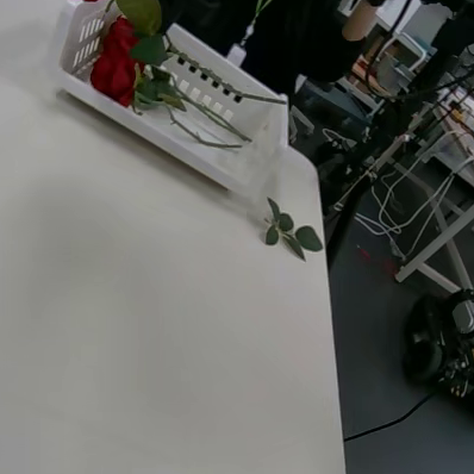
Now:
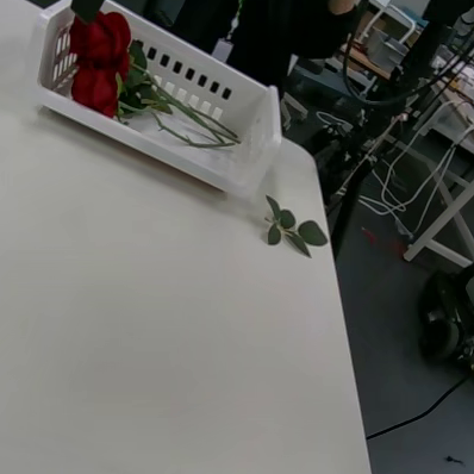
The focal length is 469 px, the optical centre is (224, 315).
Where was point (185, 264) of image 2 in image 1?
[185, 253]
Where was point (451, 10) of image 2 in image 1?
[459, 40]
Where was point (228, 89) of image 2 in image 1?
[239, 95]
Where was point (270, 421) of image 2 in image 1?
[254, 407]
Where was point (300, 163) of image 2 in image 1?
[303, 171]
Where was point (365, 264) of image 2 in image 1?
[356, 281]
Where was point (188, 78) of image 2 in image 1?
[203, 78]
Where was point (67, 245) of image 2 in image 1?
[74, 222]
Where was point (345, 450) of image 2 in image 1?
[323, 443]
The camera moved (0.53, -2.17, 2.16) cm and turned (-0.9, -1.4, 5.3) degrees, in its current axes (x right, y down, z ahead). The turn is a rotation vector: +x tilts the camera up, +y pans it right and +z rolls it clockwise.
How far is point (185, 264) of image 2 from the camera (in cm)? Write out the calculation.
Match in image 1: (185, 253)
Lens distortion: small
Corrected for the turn = (185, 253) rotated by (0.9, 1.4, -5.3) degrees = (191, 249)
Parallax in y = 249 - 264 = -15 px
Pixels from centre = 249 - 315 = -66 px
Depth = (focal length × move down - pixels from centre × move ahead) / parallax = (469 × (-2.17) - (-66) × 2.16) / (-15) = (-1017.73 - (-142.56)) / (-15) = -875.17 / (-15) = 58.3 cm
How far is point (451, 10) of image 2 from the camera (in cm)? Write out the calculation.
Match in image 1: (459, 40)
Lens distortion: too large to triangulate
Depth ≈ 80.5 cm
